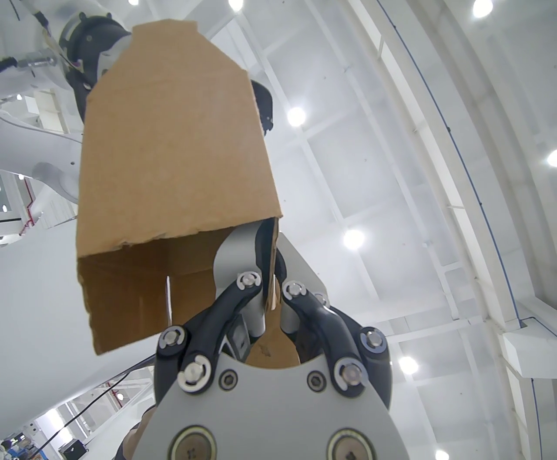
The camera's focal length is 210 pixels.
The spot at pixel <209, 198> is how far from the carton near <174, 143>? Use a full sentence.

The segment joining the carton near <174, 143> and the spot at pixel <209, 198> has a length of 0.03 m.

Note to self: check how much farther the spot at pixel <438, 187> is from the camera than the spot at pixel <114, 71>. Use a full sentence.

From the camera, the spot at pixel <438, 187> is more distant than the spot at pixel <114, 71> by 3.98 m.

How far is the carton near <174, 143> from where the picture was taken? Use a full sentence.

In camera coordinates, the carton near <174, 143> has a depth of 0.10 m.

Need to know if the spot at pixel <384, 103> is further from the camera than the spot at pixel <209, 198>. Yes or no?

yes

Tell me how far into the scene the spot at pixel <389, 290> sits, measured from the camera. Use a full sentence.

In camera coordinates, the spot at pixel <389, 290> has a depth of 4.67 m.

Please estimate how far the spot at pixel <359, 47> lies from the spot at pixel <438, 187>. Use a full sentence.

A straight line from the spot at pixel <359, 47> to the spot at pixel <438, 187> would be 3.34 m long.

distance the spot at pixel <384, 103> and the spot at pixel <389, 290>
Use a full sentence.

As the crow flies, the spot at pixel <384, 103> to the spot at pixel <389, 290> is 4.04 m.

